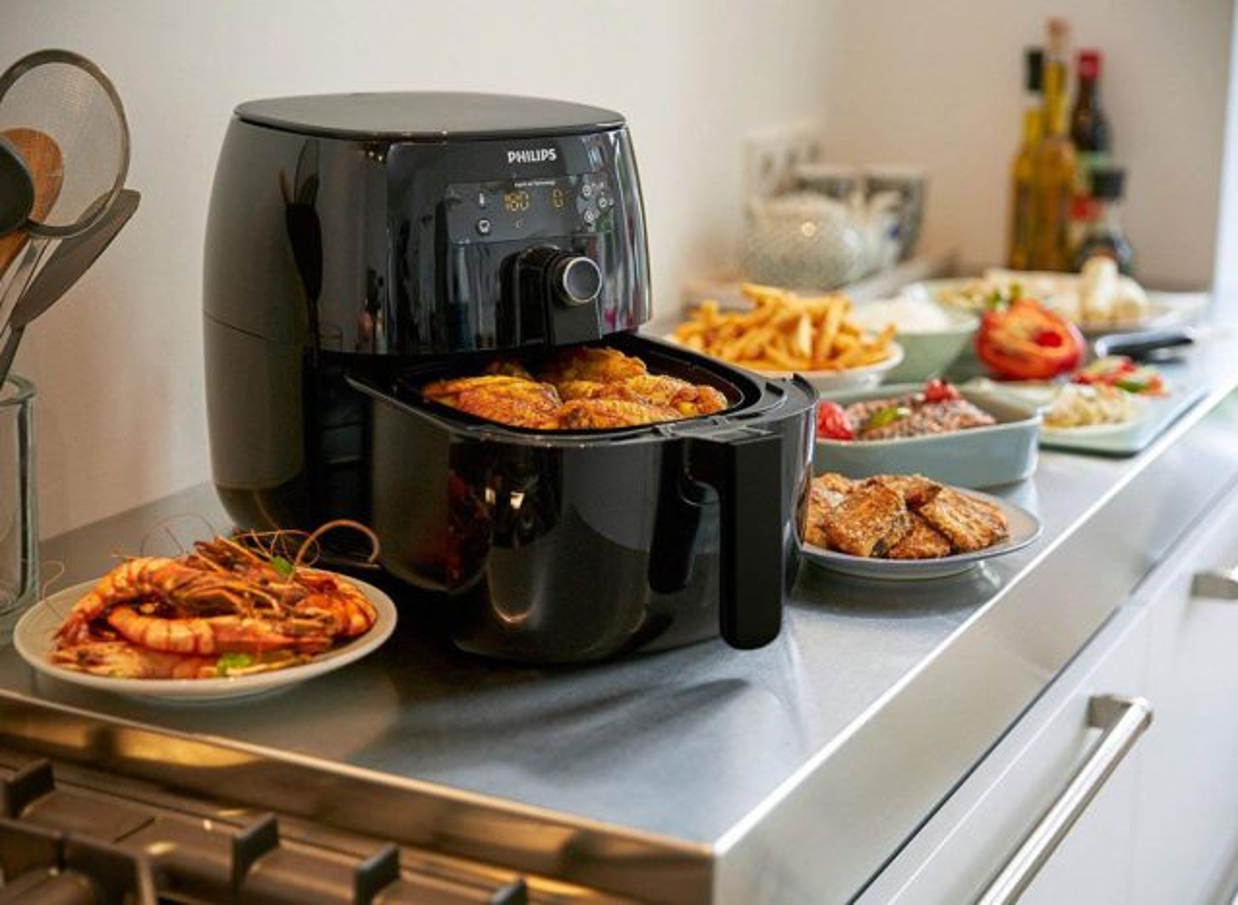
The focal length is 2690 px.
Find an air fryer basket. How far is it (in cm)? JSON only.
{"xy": [598, 515], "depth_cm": 163.7}
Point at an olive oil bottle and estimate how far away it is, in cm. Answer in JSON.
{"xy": [1053, 167], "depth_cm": 303.3}
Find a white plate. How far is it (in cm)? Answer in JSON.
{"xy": [231, 687], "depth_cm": 159.1}
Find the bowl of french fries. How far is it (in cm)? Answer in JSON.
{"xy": [794, 339], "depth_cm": 229.1}
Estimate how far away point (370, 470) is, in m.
1.741
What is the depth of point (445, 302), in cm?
174.6
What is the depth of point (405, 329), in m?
1.742
